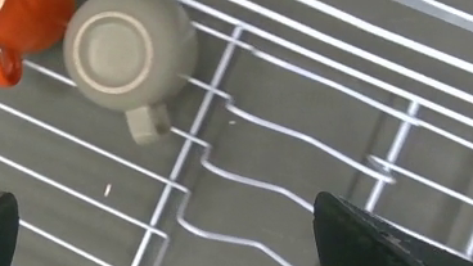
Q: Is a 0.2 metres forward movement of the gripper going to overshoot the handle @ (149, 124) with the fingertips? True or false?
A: True
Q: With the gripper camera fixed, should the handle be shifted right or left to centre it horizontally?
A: right
